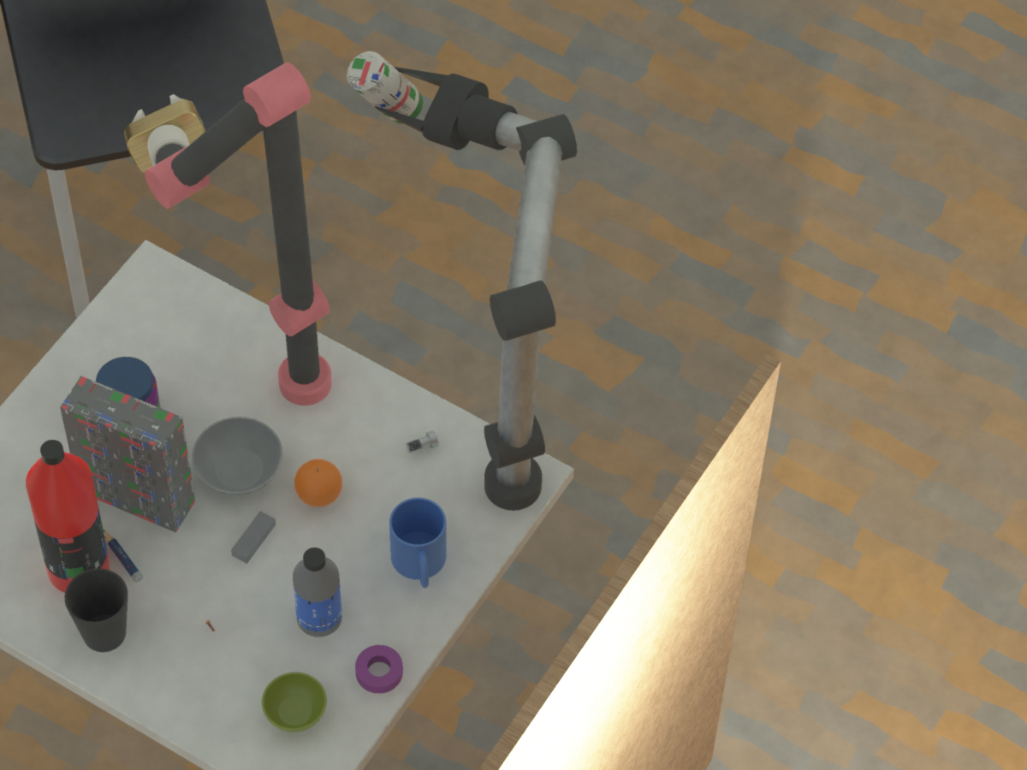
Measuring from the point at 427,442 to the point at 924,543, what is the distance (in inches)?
43.34

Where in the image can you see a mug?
(418,539)

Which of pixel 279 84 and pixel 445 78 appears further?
pixel 445 78

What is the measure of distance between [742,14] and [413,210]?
786 millimetres

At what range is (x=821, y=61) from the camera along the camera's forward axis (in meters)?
5.30

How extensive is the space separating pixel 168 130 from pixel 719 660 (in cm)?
113.6

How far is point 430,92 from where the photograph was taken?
5244 millimetres

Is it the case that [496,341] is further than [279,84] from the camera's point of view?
Yes

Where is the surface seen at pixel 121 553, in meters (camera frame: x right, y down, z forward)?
(-0.548, 0.236, 3.904)

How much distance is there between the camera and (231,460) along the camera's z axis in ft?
13.13

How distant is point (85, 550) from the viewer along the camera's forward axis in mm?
3795

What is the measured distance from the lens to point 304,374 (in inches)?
158.20

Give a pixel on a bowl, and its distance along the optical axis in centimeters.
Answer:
[237, 455], 400.8 centimeters

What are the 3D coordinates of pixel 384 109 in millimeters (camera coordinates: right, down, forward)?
(-185, -396, 4000)

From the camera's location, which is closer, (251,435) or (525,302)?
(525,302)

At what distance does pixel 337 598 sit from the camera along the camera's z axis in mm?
3798

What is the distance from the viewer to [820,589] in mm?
4667

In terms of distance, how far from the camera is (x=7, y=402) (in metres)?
4.06

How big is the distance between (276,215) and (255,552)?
0.51 meters
